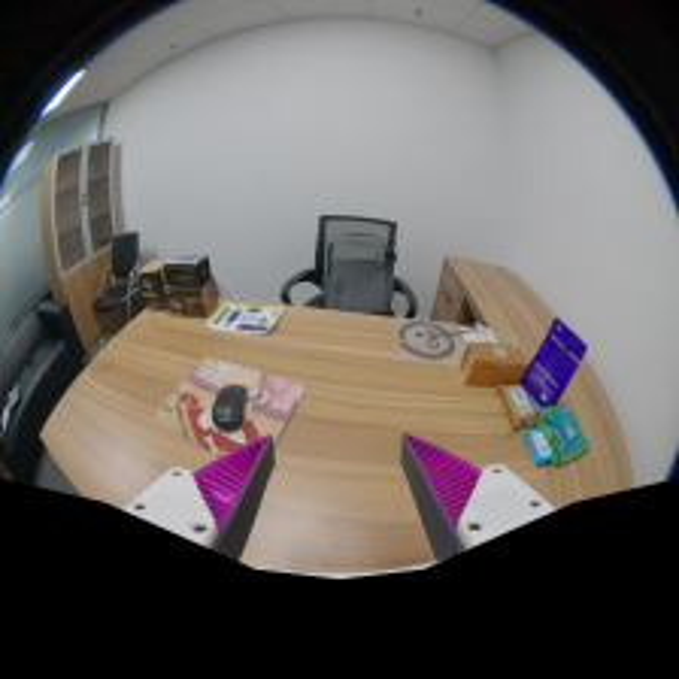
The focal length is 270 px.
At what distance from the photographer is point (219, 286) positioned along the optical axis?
203.3 cm

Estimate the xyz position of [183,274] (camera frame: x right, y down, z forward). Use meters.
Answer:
(-0.439, -0.180, 0.635)

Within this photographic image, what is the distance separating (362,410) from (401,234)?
4.858 feet

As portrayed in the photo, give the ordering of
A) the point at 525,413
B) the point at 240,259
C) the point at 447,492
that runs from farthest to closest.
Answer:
the point at 240,259 → the point at 525,413 → the point at 447,492

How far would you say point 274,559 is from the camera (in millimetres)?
253

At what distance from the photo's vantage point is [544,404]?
47.1 centimetres

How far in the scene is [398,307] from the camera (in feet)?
6.218

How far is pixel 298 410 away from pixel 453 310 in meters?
0.958

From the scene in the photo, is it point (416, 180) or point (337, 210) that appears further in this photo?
point (337, 210)

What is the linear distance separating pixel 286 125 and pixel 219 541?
1938 millimetres

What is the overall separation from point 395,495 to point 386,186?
5.501 feet

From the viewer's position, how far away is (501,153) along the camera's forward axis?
117.8 cm

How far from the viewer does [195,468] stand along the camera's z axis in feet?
1.159

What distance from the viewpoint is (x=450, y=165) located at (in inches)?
52.25

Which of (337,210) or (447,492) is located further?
(337,210)

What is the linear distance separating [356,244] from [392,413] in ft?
3.240

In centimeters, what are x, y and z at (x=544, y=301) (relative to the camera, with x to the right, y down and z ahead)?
(100.2, -18.0, 100.2)

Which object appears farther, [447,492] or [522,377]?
[522,377]

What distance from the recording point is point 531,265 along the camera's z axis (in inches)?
43.54

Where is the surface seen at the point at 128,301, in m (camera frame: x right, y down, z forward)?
(-1.722, -0.300, 1.625)

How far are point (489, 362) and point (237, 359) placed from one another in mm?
567

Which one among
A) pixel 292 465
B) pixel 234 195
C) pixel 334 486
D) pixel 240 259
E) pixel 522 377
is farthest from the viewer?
pixel 240 259

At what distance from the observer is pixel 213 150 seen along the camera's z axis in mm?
1383
